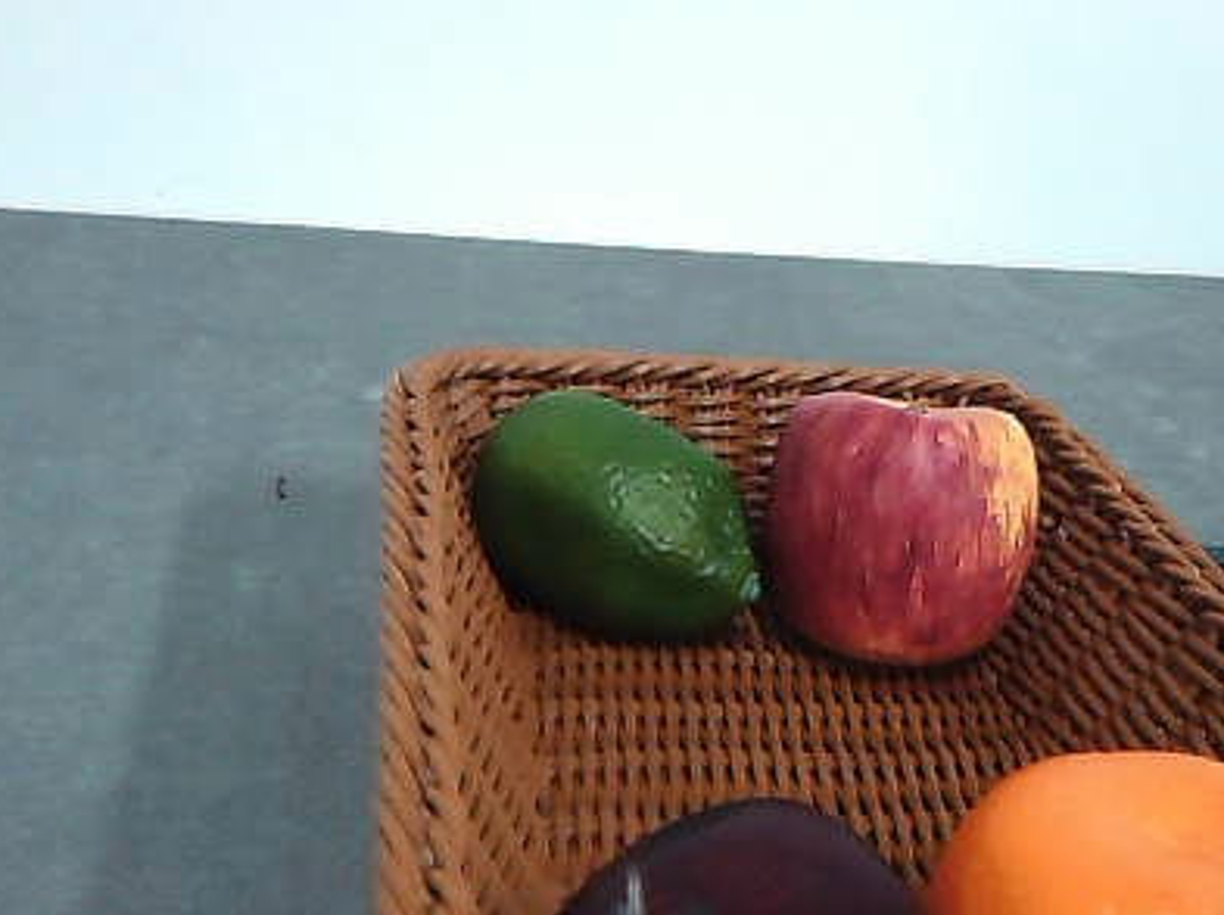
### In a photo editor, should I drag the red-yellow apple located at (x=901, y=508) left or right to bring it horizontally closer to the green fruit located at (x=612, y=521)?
left

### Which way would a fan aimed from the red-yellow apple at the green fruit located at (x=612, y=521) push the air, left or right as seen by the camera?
left

